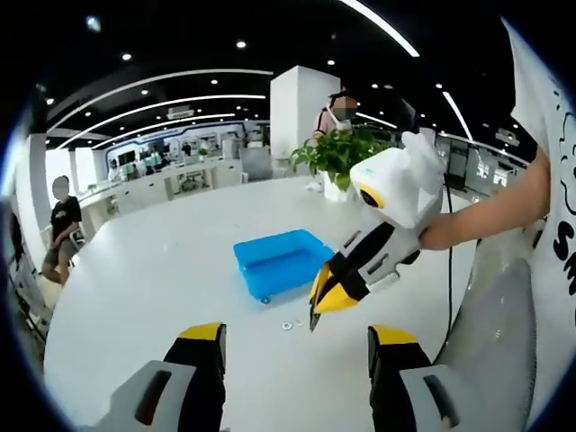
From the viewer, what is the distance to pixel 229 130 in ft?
14.708

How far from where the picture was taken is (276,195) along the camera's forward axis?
2.896 ft

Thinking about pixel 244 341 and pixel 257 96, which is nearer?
pixel 244 341

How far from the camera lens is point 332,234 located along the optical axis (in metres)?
0.540

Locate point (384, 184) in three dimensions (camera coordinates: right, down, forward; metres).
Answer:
(0.064, -0.036, 0.129)

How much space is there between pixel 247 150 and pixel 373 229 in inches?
101.84

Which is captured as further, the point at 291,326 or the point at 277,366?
the point at 291,326

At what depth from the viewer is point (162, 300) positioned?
0.287 m

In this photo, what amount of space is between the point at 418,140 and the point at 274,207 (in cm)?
65.4

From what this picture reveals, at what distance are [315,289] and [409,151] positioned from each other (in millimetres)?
173

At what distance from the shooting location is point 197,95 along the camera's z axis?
3210 mm

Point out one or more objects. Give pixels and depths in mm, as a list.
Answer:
- blue container (279,259): 424 mm

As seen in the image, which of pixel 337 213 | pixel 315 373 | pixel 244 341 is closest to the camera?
pixel 315 373

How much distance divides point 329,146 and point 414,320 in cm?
66.7

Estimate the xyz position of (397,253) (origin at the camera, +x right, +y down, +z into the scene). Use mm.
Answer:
(91, 18, 159)

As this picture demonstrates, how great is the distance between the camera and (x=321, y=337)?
249 mm

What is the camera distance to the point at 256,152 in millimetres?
2489

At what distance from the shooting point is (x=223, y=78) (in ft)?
9.153
